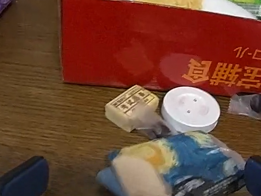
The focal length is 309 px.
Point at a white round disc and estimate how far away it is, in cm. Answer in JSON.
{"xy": [190, 113], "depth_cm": 21.0}
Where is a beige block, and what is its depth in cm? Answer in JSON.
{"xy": [131, 109], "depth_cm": 20.0}
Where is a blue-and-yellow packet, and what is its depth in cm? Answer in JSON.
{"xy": [179, 177], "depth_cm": 13.9}
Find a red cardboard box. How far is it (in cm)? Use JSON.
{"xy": [191, 62], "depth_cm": 21.6}
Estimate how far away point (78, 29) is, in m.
0.195
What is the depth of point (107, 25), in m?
0.193
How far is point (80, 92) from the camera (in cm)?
22.3
